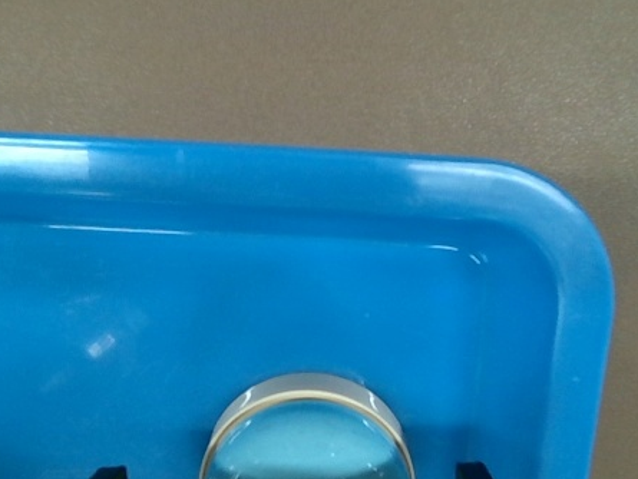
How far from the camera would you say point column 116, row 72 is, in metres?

0.16m from the camera.

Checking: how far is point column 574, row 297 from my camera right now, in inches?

I'd say 5in.

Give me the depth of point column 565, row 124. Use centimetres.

Approximately 16cm.

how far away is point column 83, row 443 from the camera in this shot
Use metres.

Its depth is about 0.17m.

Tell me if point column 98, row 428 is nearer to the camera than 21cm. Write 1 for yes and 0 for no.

1

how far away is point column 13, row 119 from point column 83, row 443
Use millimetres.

Somewhere around 99mm.

